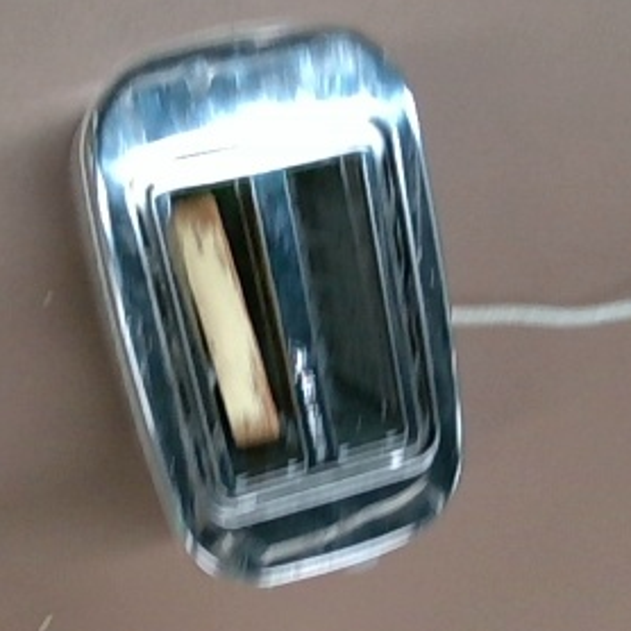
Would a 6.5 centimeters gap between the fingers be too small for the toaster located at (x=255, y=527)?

Yes.

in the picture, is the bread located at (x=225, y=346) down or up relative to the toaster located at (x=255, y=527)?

Up.

